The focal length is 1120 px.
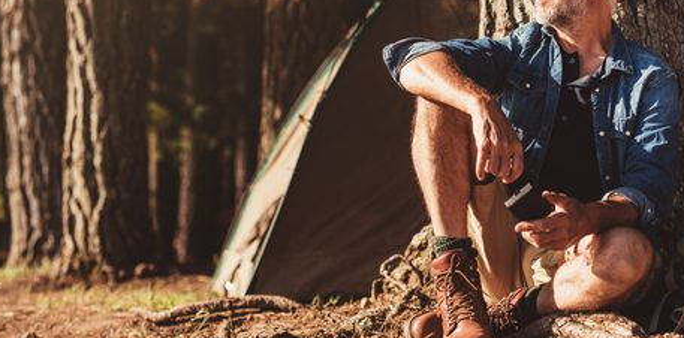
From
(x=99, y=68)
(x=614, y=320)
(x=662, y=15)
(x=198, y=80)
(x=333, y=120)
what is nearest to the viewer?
(x=614, y=320)

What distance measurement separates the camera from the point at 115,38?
8408 millimetres

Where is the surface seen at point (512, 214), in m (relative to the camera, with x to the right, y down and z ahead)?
(0.64, 0.17, 4.26)

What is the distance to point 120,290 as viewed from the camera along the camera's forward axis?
24.7ft

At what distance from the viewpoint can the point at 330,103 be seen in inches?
262

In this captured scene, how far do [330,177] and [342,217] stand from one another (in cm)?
25

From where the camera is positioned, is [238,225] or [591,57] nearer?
[591,57]

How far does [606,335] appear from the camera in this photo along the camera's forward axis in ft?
12.1

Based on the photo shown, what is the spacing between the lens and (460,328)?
12.1 feet

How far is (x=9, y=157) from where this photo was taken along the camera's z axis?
9473 mm

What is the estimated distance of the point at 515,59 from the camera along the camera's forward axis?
4.16 metres

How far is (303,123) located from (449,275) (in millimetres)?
3078

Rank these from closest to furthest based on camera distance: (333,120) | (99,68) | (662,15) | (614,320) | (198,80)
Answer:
(614,320), (662,15), (333,120), (99,68), (198,80)

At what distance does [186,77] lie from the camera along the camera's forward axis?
607 inches

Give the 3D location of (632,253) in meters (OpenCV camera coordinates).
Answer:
(0.95, 0.28, 3.71)

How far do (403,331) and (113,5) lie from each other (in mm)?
5019

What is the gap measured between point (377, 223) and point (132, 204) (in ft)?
8.25

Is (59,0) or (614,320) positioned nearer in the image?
(614,320)

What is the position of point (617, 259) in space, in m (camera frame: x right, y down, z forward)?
(0.90, 0.30, 3.71)

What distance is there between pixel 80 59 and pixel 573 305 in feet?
17.8

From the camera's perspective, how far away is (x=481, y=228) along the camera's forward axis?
166 inches

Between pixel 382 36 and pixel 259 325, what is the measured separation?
8.34 ft

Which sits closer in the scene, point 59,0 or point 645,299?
point 645,299
